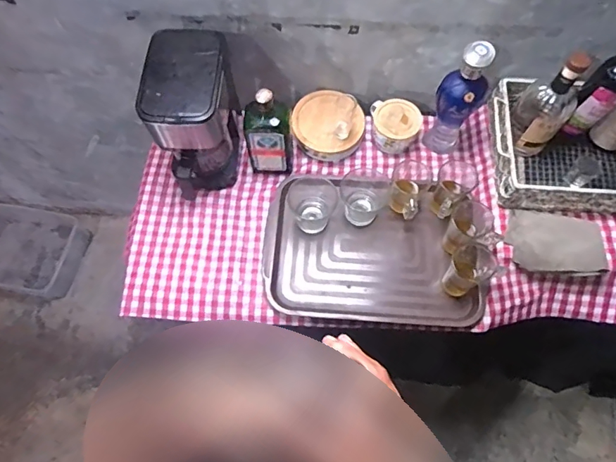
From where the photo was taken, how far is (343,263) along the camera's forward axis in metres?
0.888

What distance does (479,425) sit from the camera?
1386mm

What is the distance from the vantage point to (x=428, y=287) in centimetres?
88.3

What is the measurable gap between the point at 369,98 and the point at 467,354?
90.1 cm

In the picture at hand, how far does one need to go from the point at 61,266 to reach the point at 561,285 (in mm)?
1478

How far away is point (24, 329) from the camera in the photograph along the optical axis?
149.1 cm

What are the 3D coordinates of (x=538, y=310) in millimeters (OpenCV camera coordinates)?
(450, 156, 882)

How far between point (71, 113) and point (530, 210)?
3.581 ft

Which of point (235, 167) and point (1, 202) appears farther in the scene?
point (1, 202)

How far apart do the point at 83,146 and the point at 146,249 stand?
0.542 m

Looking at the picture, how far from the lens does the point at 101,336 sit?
147.0 cm

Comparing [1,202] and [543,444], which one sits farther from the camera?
[1,202]

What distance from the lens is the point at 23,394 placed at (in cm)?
142.9

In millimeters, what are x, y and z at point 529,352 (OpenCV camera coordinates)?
(687, 376, 1403)

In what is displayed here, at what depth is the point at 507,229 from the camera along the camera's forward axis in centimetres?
85.9

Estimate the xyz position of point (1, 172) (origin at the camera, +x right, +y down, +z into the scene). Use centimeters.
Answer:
(-96.8, -18.6, 141.6)

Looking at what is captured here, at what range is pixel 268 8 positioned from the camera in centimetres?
80.4

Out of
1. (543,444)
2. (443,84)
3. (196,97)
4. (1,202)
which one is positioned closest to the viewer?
(196,97)

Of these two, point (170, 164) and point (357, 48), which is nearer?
point (357, 48)

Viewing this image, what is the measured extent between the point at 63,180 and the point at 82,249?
28.8cm

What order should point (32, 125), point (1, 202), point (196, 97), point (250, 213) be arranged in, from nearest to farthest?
point (196, 97) < point (250, 213) < point (32, 125) < point (1, 202)

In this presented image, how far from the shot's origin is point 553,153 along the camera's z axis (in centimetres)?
90.9

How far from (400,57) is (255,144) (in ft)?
1.088
